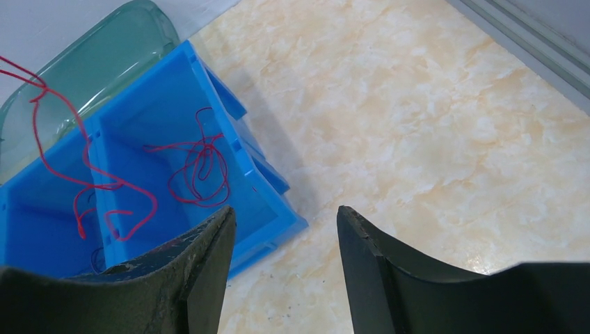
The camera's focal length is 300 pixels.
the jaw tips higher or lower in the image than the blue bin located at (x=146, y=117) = lower
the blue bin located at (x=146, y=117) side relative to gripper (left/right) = left
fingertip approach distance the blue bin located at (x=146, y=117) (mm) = 217
